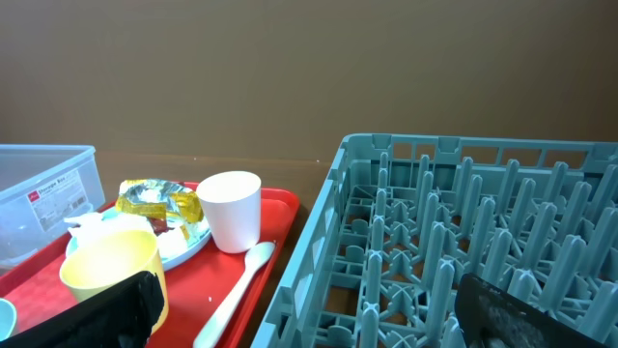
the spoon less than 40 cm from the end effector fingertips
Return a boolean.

true

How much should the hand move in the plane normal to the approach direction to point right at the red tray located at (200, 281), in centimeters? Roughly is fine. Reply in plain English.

The alignment correction needed for the red tray located at (200, 281) in the end effector's frame is 12 cm to the left and 18 cm down.

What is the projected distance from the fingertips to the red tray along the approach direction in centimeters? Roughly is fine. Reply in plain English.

The approach depth from the fingertips to the red tray is about 19 cm.

